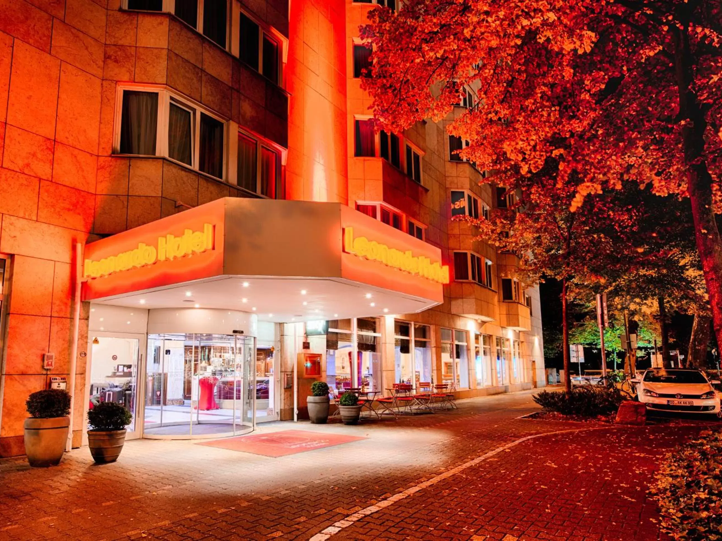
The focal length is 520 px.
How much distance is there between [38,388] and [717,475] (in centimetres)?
1178

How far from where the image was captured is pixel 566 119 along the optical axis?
38.7 ft

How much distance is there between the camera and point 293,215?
386 inches

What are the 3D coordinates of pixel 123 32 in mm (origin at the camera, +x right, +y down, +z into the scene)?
(-6011, -6021, 12990)

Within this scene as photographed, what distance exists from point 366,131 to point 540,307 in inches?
1251

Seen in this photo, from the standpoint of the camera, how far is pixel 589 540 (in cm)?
584

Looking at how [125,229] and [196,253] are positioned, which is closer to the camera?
[196,253]

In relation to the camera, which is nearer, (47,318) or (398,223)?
(47,318)

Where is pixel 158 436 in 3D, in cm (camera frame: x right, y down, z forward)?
(-519, 425, 1315)

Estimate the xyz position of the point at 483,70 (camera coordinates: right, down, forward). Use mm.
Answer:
(2627, -4298, 11312)

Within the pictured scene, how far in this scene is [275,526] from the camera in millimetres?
6171

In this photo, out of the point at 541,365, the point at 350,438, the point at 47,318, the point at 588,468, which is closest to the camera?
the point at 588,468

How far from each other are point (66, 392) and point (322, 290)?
548cm

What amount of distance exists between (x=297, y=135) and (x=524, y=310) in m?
22.0

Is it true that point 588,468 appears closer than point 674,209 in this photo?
Yes

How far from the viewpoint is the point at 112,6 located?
1303 centimetres

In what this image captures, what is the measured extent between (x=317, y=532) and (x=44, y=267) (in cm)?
884

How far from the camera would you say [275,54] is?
17378 mm

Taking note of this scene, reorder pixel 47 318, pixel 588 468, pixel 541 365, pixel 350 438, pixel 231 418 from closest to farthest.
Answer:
pixel 588 468, pixel 47 318, pixel 350 438, pixel 231 418, pixel 541 365

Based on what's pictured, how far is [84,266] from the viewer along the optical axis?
1171cm

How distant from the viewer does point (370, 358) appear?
68.5 feet

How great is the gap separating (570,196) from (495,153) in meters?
5.31

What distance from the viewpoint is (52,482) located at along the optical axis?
8296mm
